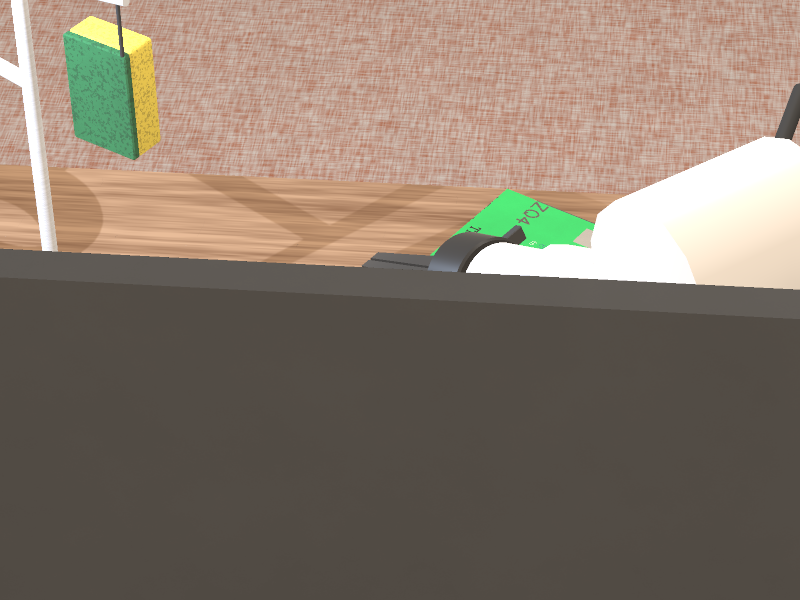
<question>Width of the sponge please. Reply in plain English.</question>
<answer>The real width of the sponge is roughly 0.06m.</answer>
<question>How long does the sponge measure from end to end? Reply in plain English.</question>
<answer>In the real world, the longest dimension of the sponge is about 0.09m.</answer>
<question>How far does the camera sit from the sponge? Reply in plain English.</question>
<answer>Measured from the camera, the sponge is 1.75m away.</answer>
